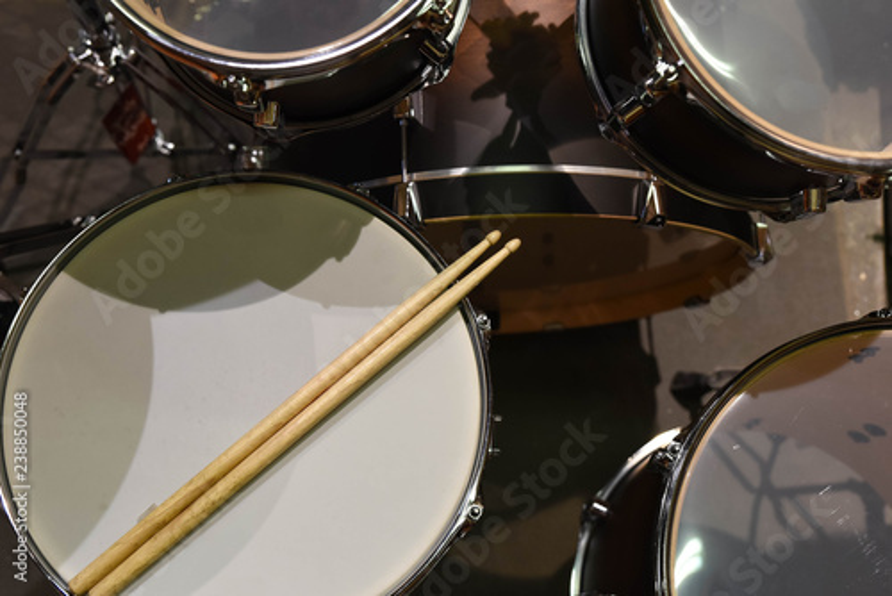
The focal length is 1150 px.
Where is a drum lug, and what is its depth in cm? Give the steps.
Pixel: (643, 97)
Endpoints: (603, 132), (677, 66)
Span in pixels = √((677 - 603)² + (132 - 66)²) = 99 px
Real span ≈ 8.0 cm
Distance from the camera = focal length × real span / span in pixels = 1150 × 8.0 / 99 = 92.9 cm
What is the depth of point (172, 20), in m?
0.92
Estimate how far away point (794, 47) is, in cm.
94.6
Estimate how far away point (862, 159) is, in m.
0.92
